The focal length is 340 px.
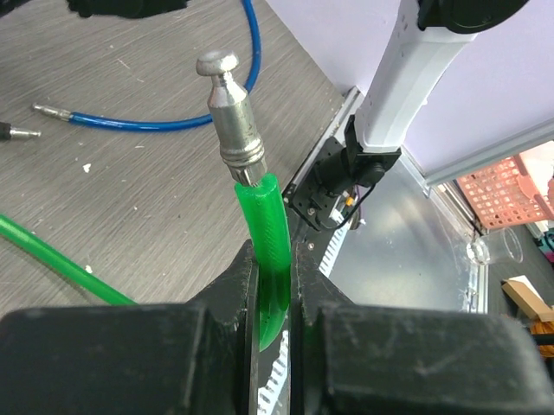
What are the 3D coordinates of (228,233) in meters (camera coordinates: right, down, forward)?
(-0.062, 0.031, 0.433)

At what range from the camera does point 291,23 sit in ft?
2.365

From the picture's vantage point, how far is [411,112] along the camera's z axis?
37.9cm

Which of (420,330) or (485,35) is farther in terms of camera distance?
(485,35)

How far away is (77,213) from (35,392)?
348 mm

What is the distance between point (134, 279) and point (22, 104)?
20.6 cm

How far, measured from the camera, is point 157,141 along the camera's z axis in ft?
1.355

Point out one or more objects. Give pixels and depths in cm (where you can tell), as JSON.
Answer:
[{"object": "green cable", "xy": [264, 216]}, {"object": "metal pin", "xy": [232, 112], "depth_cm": 7.8}]

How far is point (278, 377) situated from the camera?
1.328 feet

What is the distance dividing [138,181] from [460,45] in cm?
34.4

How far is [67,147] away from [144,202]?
0.094m

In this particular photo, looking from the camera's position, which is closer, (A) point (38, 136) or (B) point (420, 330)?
(B) point (420, 330)

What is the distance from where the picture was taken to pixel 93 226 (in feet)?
1.102

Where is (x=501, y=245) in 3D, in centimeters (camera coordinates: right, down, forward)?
(51.9, 8.4, 77.9)

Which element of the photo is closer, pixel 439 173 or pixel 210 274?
pixel 210 274

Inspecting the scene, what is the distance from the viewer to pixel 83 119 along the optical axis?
35.6 centimetres

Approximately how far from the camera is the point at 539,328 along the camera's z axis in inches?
110.74

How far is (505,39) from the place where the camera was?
59.4 centimetres
